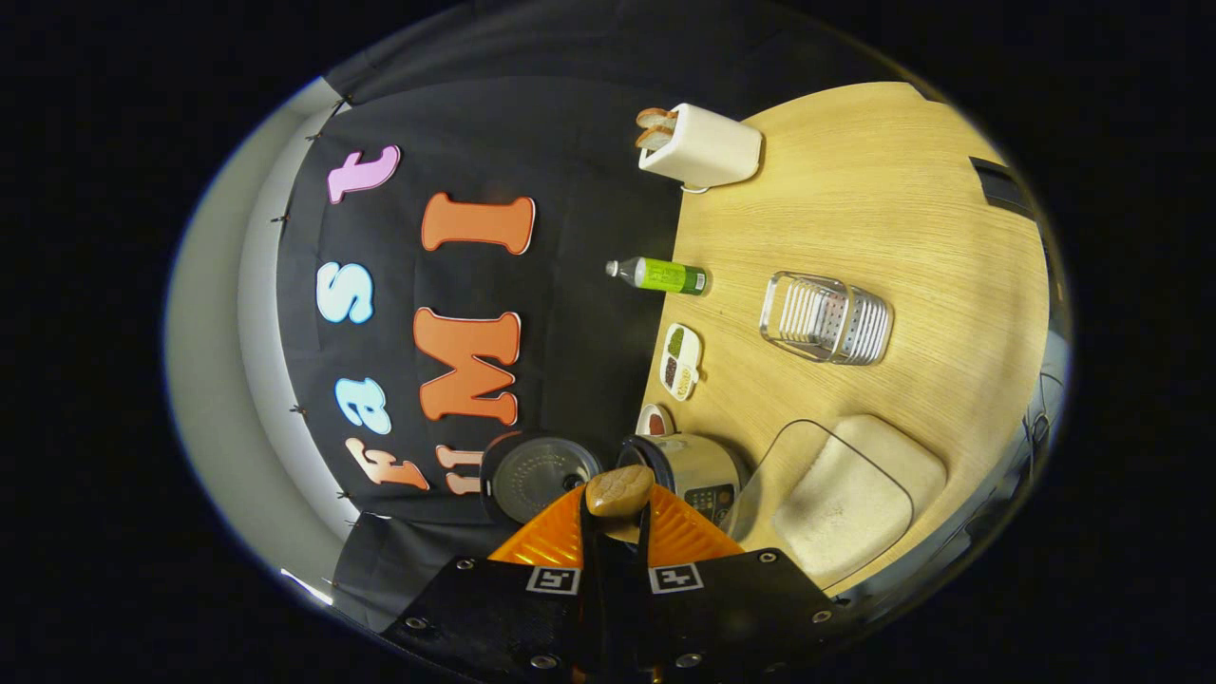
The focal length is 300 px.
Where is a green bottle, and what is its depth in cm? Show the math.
Position in the image: (660, 275)
Edges: (606, 266), (707, 284)
Size in the image = √((707 - 606)² + (284 - 266)²) = 103 px
Physical size ≈ 20.2 cm
Distance = focal length · physical size / size in the image = 300 · 20.2 / 103 = 58.8 cm
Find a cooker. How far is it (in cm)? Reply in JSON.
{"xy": [703, 470], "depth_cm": 35.6}
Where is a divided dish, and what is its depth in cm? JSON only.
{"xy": [679, 359], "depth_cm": 68.7}
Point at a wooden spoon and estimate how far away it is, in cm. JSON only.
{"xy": [619, 489], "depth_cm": 11.4}
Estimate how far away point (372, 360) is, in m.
0.729
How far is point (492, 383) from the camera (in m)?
0.831
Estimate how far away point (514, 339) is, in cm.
80.3
